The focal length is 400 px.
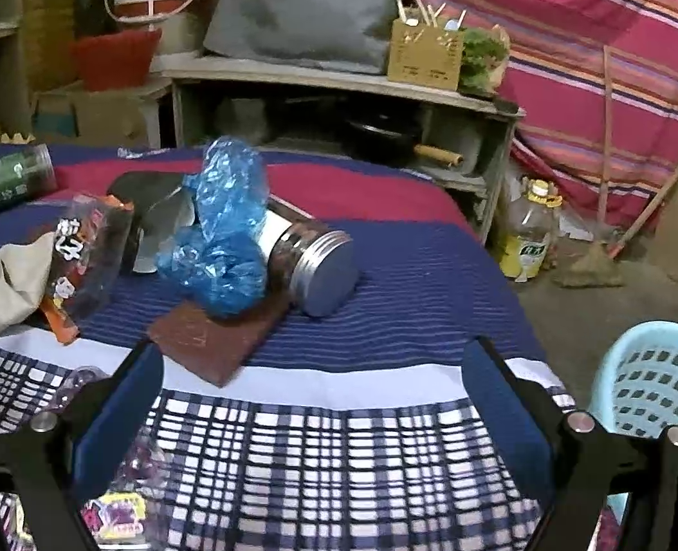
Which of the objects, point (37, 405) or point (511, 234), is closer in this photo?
point (37, 405)

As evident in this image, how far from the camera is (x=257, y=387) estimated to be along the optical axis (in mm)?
219

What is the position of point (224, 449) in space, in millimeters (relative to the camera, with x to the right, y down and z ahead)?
(-56, 91, 183)

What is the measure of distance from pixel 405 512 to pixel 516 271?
41.94 inches

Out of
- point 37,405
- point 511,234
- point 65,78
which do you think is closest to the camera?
point 37,405

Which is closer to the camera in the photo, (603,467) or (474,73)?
(603,467)

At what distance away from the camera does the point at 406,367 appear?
0.775ft

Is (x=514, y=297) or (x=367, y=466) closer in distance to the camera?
(x=367, y=466)

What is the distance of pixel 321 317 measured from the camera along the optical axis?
0.271 m

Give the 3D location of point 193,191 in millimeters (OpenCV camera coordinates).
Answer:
(-107, -61, 274)

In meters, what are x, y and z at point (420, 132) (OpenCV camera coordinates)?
(0.187, -0.316, 0.839)

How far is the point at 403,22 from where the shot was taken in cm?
68.0

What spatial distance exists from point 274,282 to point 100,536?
18.9 centimetres

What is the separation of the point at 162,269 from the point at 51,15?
94.6 cm

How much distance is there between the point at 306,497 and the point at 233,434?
0.167 ft

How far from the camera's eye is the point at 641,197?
47.23 inches

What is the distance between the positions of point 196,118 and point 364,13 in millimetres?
459

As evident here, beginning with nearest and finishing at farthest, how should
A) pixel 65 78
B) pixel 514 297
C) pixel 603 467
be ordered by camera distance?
pixel 603 467 < pixel 514 297 < pixel 65 78

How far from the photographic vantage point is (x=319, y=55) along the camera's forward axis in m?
0.769

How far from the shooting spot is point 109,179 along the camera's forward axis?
39.1 cm

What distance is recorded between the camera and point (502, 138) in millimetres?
758

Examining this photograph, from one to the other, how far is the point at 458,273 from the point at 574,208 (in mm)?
1216

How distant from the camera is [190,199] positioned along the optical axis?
0.915 ft
